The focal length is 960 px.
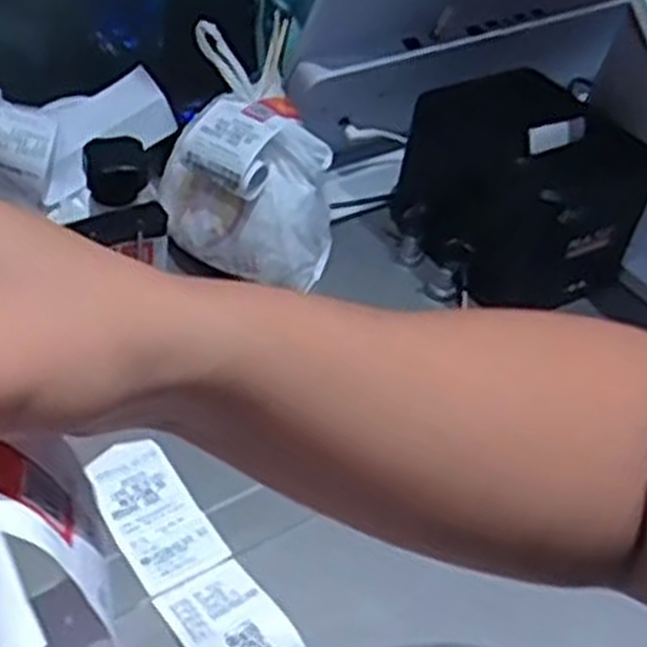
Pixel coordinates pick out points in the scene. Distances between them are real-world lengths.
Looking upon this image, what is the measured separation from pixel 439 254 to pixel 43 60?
0.395 m

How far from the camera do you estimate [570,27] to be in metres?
0.830

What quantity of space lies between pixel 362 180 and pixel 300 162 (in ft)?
0.495

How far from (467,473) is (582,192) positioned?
0.424m

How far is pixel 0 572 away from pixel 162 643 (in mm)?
345

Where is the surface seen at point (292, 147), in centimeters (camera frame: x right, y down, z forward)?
(-2.3, -12.9, 69.9)

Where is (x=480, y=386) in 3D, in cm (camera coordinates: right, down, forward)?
(4.7, 1.8, 29.9)

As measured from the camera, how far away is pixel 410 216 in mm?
774

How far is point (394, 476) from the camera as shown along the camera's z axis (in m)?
0.297

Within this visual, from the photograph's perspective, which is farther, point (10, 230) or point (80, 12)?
point (80, 12)

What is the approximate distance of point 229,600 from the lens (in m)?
0.547

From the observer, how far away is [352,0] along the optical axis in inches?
30.46

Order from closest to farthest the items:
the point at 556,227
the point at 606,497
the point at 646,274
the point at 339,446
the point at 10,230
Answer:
the point at 10,230, the point at 339,446, the point at 606,497, the point at 556,227, the point at 646,274

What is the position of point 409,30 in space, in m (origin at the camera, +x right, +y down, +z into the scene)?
(0.072, -0.247, 0.804)

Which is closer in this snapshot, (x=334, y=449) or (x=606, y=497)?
(x=334, y=449)

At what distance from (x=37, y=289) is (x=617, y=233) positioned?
1.971 ft

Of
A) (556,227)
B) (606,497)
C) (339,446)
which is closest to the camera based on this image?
(339,446)

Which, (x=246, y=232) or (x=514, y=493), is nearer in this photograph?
(x=514, y=493)

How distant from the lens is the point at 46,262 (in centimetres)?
22.8

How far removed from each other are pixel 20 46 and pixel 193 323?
2.186 ft

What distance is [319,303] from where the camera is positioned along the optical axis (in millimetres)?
284

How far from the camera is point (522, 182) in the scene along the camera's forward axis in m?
0.681

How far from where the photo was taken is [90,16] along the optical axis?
86.0 centimetres
